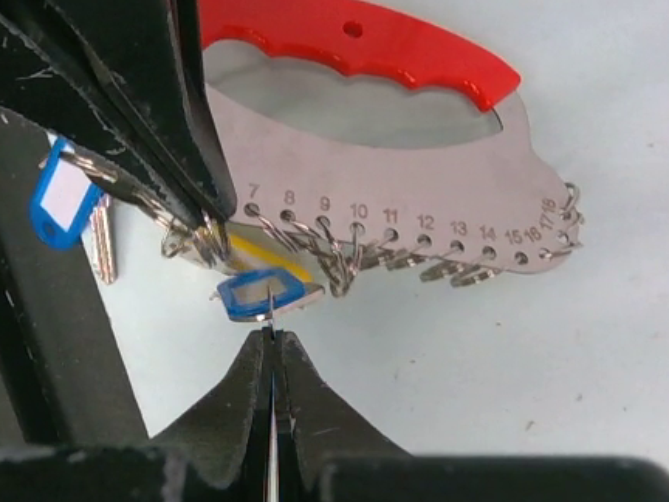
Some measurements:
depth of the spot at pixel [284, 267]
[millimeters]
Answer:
173 mm
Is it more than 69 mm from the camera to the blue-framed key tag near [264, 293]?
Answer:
Yes
